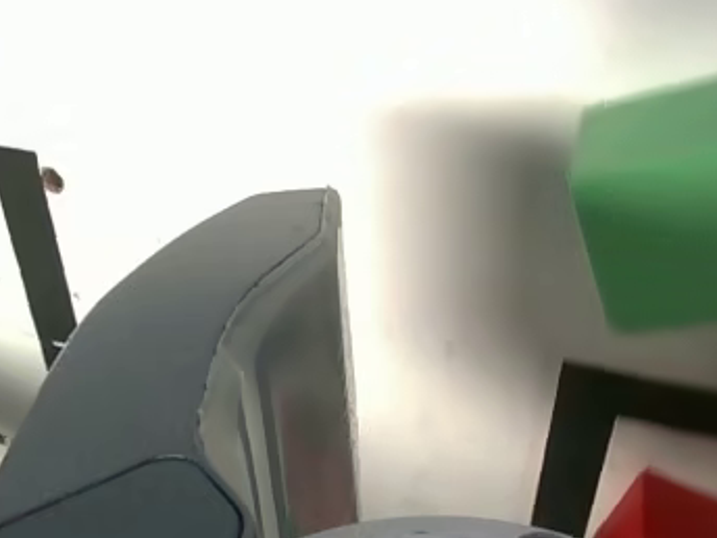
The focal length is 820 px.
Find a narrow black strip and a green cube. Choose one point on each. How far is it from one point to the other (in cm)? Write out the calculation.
Narrow black strip: at (19, 188), depth: about 27.1 cm
Green cube: at (678, 176), depth: about 15.6 cm
Gap in the image plane: about 17.1 cm
Depth gap = 27.1 - 15.6 = 11.5 cm
Total distance = sqrt(gap in the image plane^2 + depth gap^2) = sqrt(17.1^2 + 11.5^2) = 20.6 cm
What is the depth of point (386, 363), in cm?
26.0
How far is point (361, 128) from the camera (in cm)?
21.8
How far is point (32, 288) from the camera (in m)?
0.296
